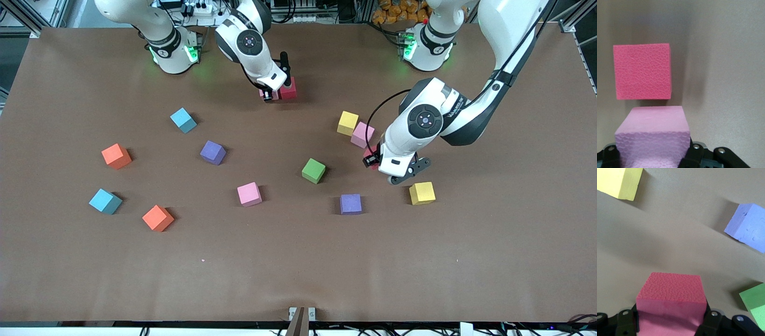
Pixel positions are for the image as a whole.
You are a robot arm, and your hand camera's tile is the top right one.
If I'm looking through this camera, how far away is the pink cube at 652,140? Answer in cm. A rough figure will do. 11
